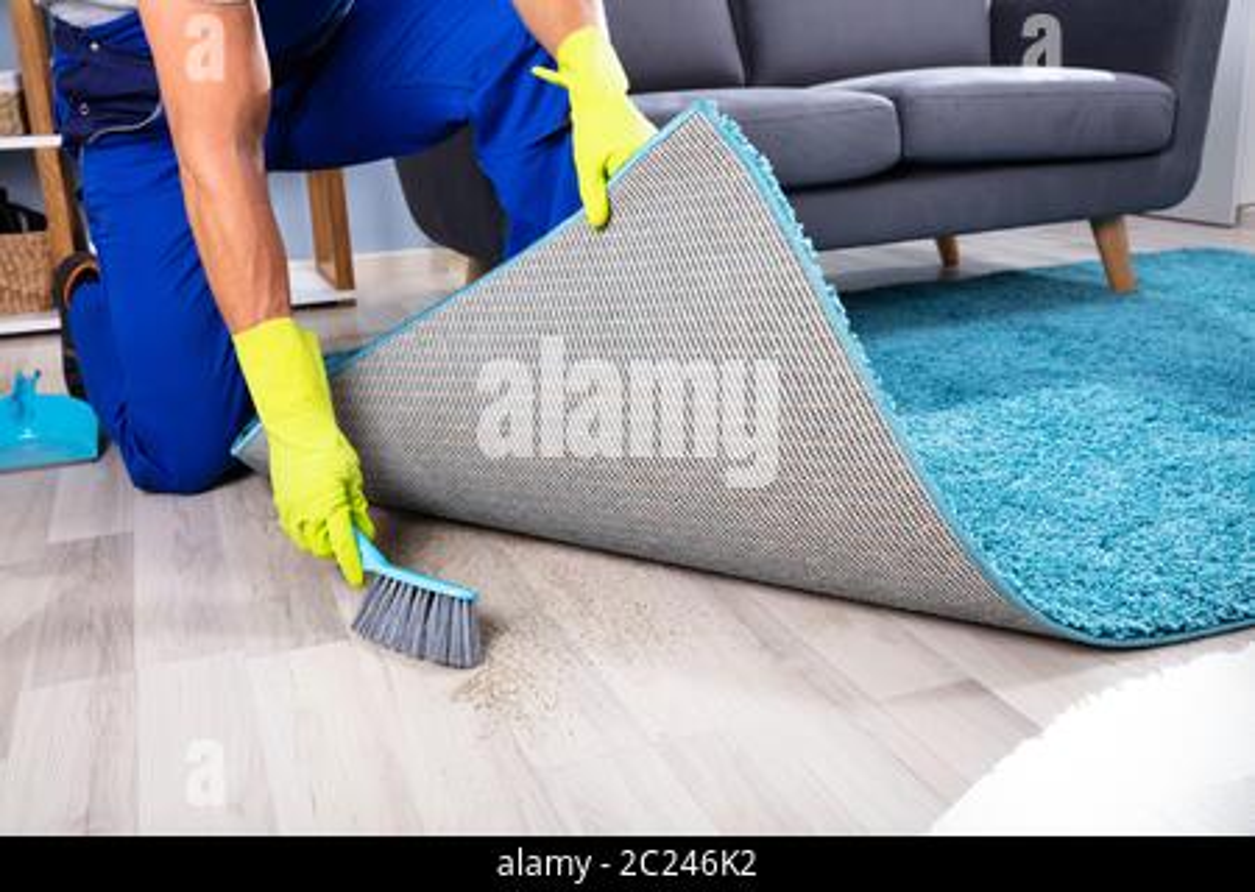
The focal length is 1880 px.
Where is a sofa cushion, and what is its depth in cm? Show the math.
Position in the image: (1024, 112)
Opposite edges: (818, 90), (1175, 118)
Apparent span = √((1175 - 818)² + (118 - 90)²) = 358 px
Actual span ≈ 56.6 cm
Distance = focal length · actual span / apparent span = 1880 · 56.6 / 358 = 297.2 cm
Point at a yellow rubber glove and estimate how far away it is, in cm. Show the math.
Position in the image: (305, 444)
Opposite edges: (269, 321), (350, 583)
Apparent span = √((350 - 269)² + (583 - 321)²) = 274 px
Actual span ≈ 28.1 cm
Distance = focal length · actual span / apparent span = 1880 · 28.1 / 274 = 192.8 cm
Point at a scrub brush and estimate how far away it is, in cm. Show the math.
Position in the image: (419, 614)
Opposite edges: (358, 547), (481, 656)
Apparent span = √((481 - 358)² + (656 - 547)²) = 164 px
Actual span ≈ 15.7 cm
Distance = focal length · actual span / apparent span = 1880 · 15.7 / 164 = 180.0 cm
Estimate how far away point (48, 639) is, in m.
1.867
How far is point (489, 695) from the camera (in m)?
1.730
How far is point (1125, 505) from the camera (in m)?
2.011
